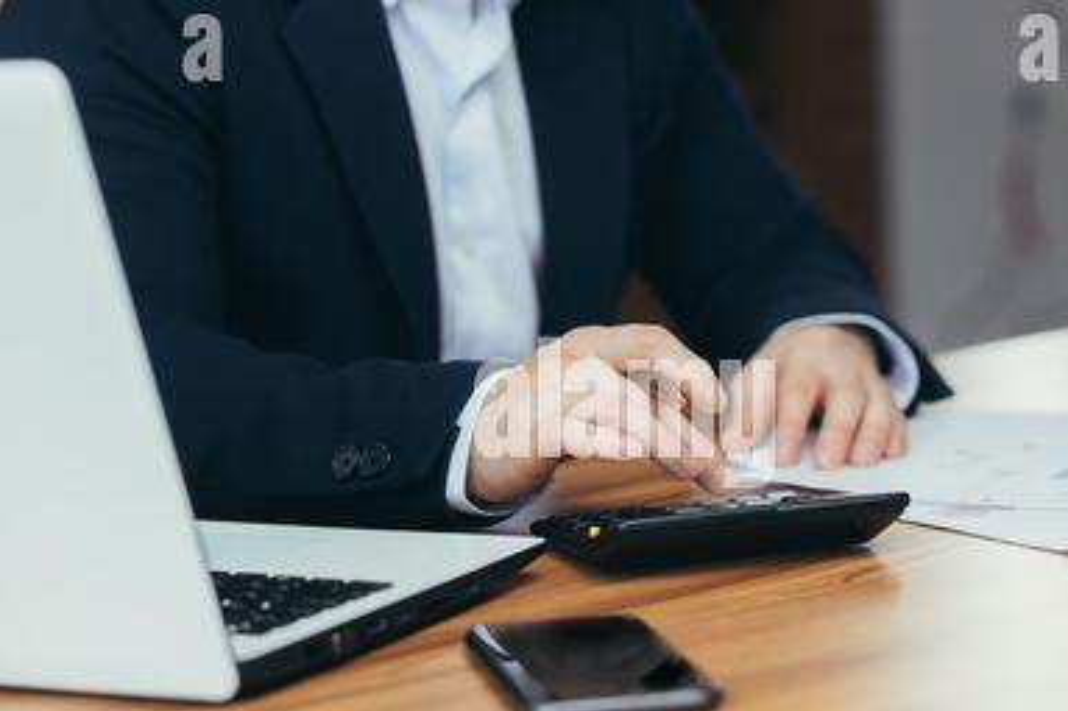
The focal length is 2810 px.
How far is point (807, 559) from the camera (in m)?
1.478
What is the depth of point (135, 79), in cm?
184.3
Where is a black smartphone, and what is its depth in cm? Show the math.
Location: (589, 670)
Edges: (469, 648), (720, 692)
Apparent size = √((720 − 469)² + (692 − 648)²) = 255 px
True size ≈ 11.3 cm
Depth = focal length × true size / apparent size = 2810 × 11.3 / 255 = 124.5 cm
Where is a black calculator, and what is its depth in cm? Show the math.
Location: (720, 528)
Edges: (534, 533), (907, 506)
Apparent size = √((907 − 534)² + (533 − 506)²) = 374 px
True size ≈ 19.3 cm
Depth = focal length × true size / apparent size = 2810 × 19.3 / 374 = 145.0 cm
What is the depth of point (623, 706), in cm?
120.8
